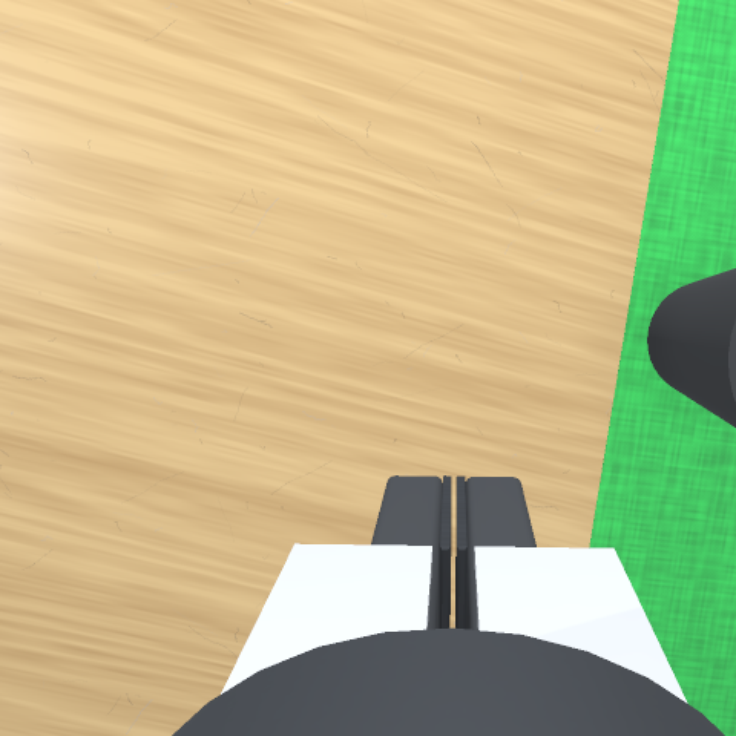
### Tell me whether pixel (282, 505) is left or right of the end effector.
Left

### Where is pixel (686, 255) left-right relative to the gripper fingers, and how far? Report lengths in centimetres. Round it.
Right by 11 centimetres

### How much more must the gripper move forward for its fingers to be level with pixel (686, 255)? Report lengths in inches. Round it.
8 inches

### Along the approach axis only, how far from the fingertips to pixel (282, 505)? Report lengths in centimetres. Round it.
16 centimetres

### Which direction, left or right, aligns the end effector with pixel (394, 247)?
Left

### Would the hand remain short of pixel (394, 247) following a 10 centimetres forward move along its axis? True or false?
True

